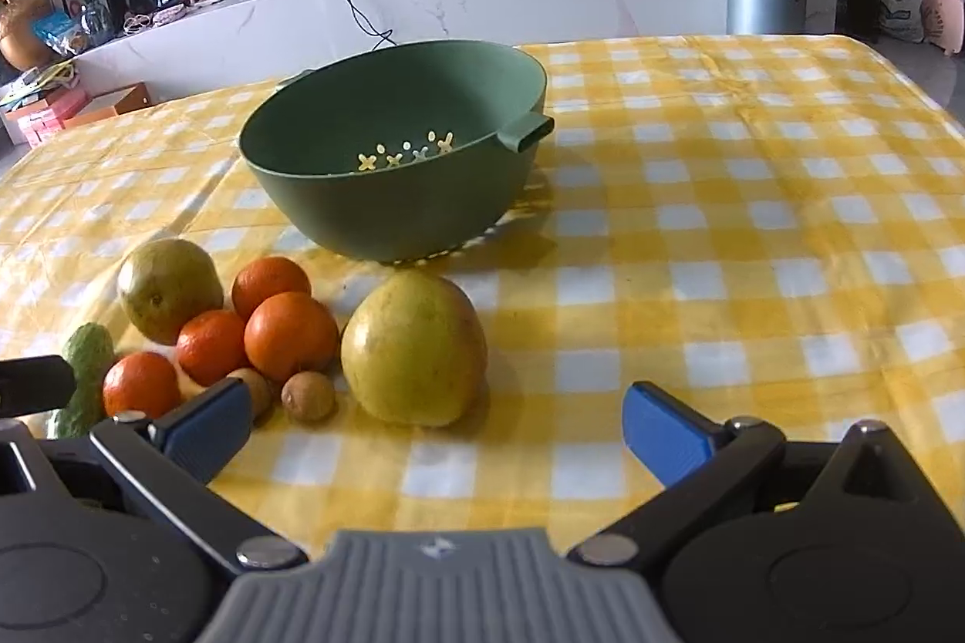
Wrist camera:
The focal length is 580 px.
(1) Between the cucumber and the small brown fruit at <308, 397>, which has the larger pixel column number, counting from the image's left edge: the cucumber or the small brown fruit at <308, 397>?
Options: the cucumber | the small brown fruit
Solution: the small brown fruit
(2) Camera's view: is rightward or leftward the way to push the cucumber so it ends up touching the small brown fruit at <308, 397>?
Options: rightward | leftward
Solution: rightward
